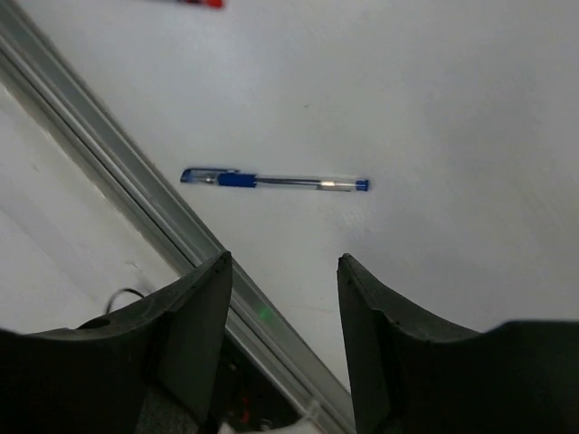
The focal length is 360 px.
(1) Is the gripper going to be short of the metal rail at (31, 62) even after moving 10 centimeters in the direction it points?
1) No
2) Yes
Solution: 2
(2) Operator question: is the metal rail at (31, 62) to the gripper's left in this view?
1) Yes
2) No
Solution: 1
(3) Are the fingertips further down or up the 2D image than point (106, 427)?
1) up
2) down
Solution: 1
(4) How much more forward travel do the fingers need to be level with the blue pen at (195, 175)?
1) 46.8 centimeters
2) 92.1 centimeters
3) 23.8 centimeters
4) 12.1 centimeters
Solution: 4
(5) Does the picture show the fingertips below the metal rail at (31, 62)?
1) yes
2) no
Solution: 1
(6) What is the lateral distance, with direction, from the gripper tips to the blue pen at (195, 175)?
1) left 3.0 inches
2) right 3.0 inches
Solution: 1
